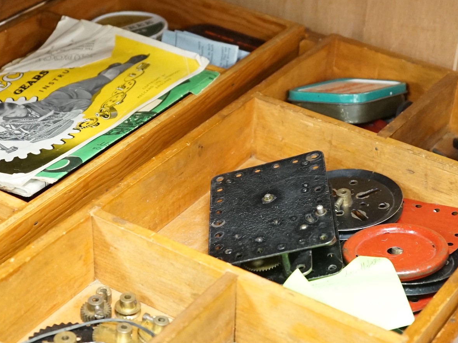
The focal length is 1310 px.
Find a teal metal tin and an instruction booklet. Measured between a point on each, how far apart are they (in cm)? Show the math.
Teal metal tin: at (347, 90), depth ≈ 110.3 cm
Instruction booklet: at (48, 103), depth ≈ 107.0 cm
Difference in the image plane ≈ 24.9 cm
Depth difference = 110.3 - 107.0 = 3.3 cm
Total distance = sqrt(difference in the image plane^2 + depth difference^2) = sqrt(24.9^2 + 3.3^2) = 25.1 cm
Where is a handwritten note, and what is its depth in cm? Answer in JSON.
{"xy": [361, 291], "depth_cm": 90.1}
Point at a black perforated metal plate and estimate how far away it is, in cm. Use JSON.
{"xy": [271, 209], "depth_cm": 95.1}
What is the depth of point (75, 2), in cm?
122.4
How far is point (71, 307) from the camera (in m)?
0.927
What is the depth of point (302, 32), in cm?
116.9
